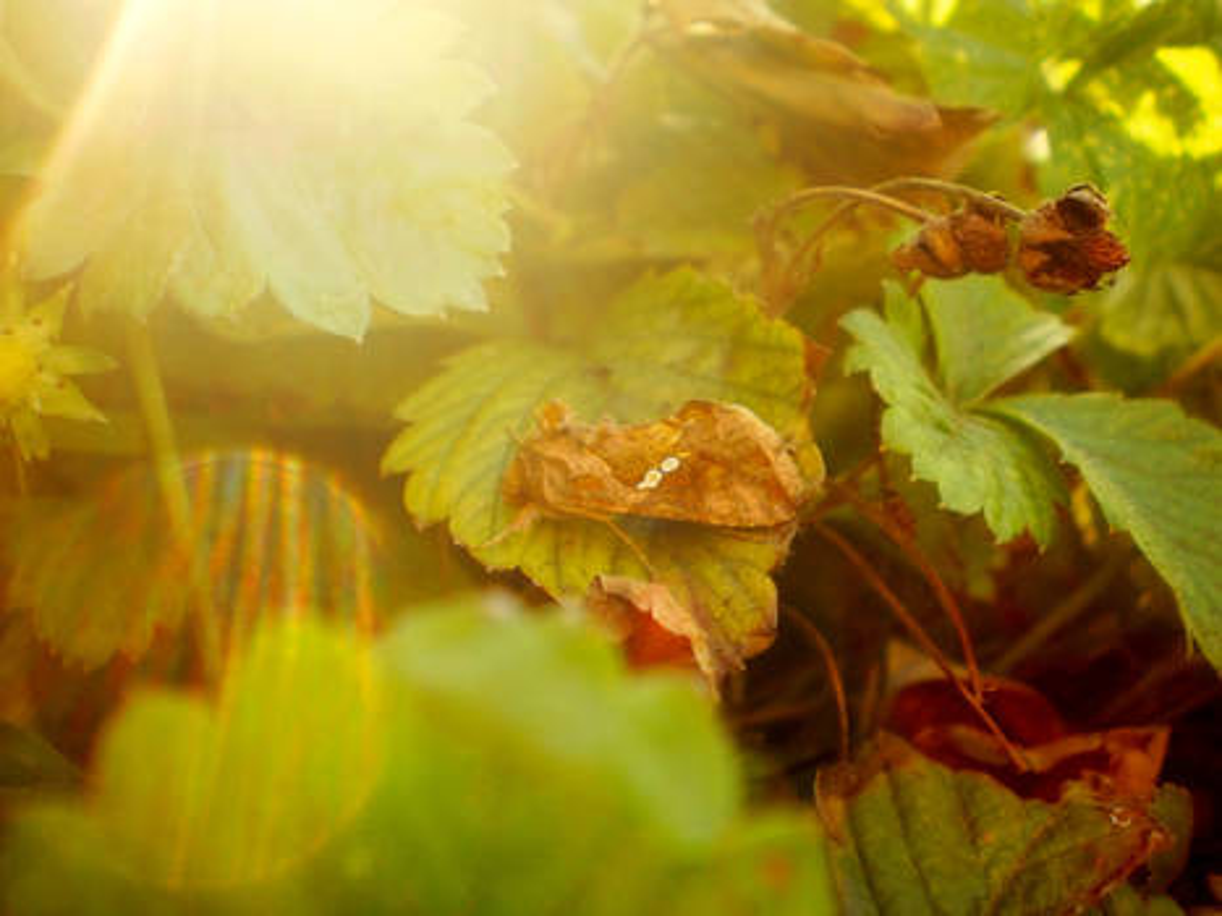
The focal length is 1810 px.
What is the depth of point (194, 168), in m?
0.132
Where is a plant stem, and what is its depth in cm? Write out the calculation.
Location: (171, 485)
Edges: (134, 320), (213, 681)
Apparent span = √((213 - 134)² + (681 - 320)²) = 370 px
True span ≈ 2.7 cm
Depth = focal length × true span / apparent span = 1810 × 2.7 / 370 = 13.2 cm
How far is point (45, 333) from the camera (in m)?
0.126
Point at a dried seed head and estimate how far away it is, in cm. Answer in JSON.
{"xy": [1068, 244], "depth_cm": 12.5}
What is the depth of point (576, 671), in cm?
7.8
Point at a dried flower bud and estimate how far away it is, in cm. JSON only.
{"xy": [956, 247], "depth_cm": 13.0}
